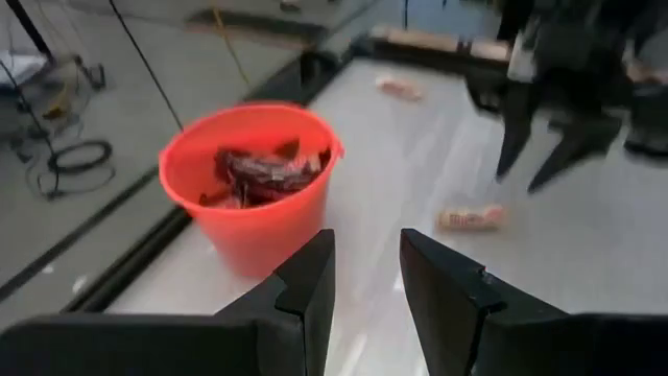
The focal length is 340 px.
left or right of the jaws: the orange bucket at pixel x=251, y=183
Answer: Left
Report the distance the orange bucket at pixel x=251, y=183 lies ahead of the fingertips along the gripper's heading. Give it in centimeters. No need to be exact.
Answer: 18 centimeters
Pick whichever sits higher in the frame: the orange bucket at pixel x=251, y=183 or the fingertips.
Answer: The orange bucket at pixel x=251, y=183
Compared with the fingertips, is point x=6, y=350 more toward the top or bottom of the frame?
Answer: Bottom
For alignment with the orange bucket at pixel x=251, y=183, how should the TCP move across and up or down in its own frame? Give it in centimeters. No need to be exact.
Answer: 8 centimeters left; 4 centimeters down
